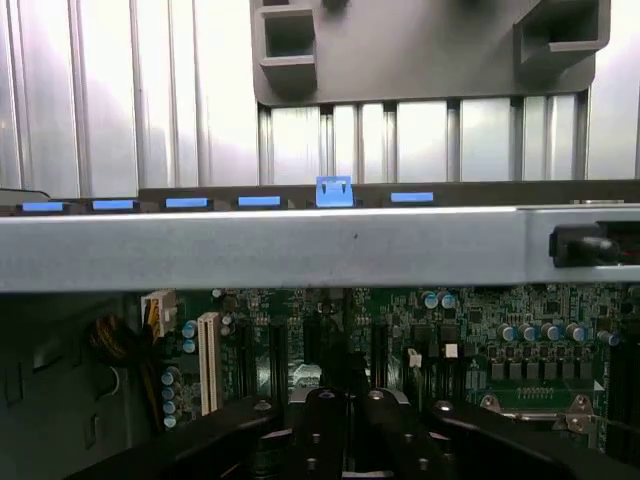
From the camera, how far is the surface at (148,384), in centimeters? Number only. 23.3
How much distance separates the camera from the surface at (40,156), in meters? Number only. 0.254
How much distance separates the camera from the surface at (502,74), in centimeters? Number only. 23.9
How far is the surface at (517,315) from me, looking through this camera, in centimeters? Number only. 23.6
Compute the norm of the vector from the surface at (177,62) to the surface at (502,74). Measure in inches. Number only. 8.0
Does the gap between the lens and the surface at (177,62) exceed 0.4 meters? no
